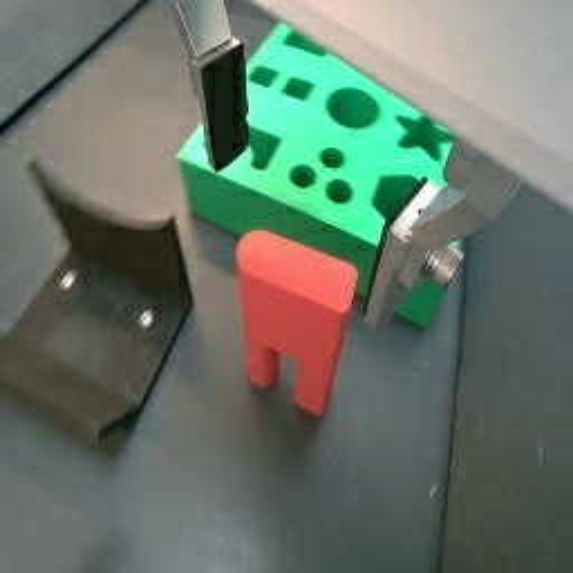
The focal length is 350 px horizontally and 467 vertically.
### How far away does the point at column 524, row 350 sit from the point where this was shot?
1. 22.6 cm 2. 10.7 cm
1.

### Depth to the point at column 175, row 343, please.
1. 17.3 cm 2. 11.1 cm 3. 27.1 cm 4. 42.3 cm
3.

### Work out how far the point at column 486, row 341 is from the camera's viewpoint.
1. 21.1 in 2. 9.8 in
2.

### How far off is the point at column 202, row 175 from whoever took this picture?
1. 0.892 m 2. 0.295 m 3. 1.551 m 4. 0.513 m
2.

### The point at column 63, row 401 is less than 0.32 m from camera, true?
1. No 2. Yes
2.

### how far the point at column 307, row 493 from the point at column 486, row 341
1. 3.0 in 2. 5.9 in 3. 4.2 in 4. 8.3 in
2.

